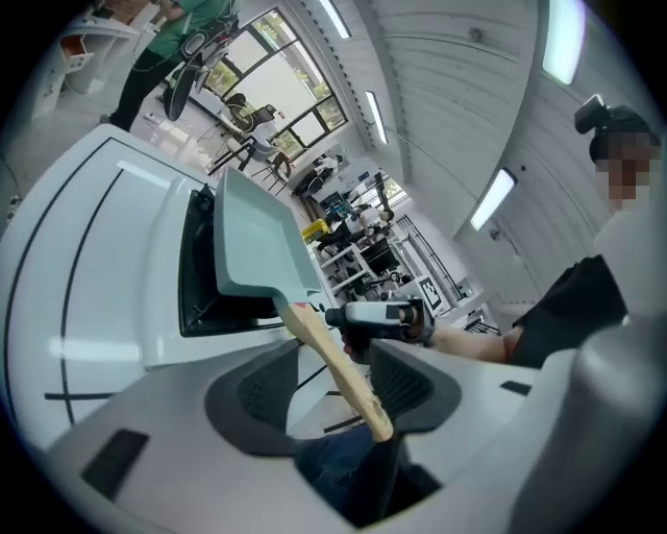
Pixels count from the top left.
1. Quick sanity check: the point at (317, 189) more than 6.3m out from the camera? Write 1 for yes and 0 for no.
0
2. Camera-to-point at (220, 141) range? (Unit: metres)
1.86m
3. Which one is closer up, the point at (335, 126) or the point at (307, 243)?
the point at (307, 243)
4. If I drew a straight line from the point at (307, 243) to the point at (417, 146), how long would it be? (Unit: metres)
3.34m
5. Estimate how far the point at (417, 341) lies from the point at (335, 126) in the physical scene. (Unit: metres)
5.27m
